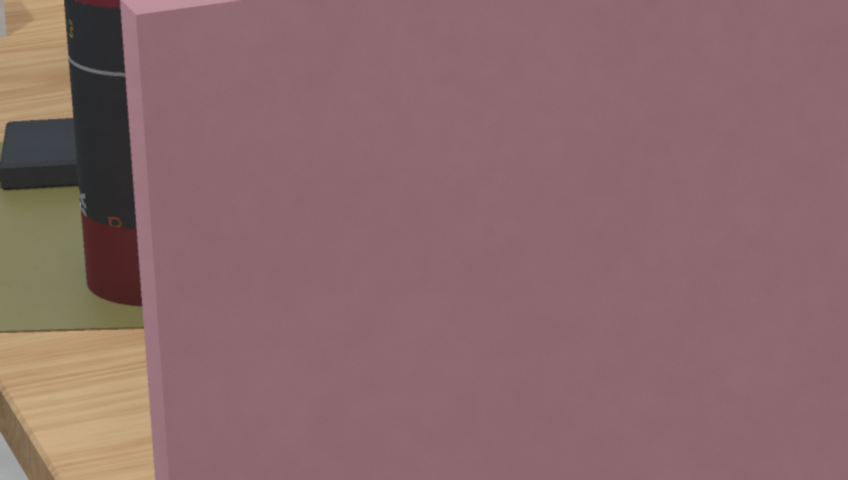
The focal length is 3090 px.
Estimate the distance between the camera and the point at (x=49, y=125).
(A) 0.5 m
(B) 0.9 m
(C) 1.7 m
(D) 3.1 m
(C) 1.7 m
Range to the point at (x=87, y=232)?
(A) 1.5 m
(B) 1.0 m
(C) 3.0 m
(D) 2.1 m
(A) 1.5 m
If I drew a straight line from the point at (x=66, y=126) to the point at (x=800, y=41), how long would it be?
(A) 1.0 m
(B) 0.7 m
(B) 0.7 m
